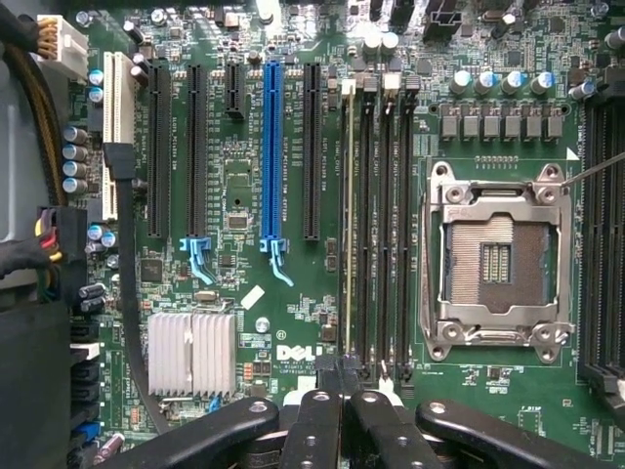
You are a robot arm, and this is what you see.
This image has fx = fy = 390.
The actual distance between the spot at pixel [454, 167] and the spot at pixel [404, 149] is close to 1.1 inches.
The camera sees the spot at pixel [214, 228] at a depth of 8.2 inches.
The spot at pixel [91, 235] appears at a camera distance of 8.0 inches.
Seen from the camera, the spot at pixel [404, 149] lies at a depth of 7.8 inches.
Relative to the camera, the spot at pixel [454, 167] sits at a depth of 7.9 inches.
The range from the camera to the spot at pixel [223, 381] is 7.8 inches.
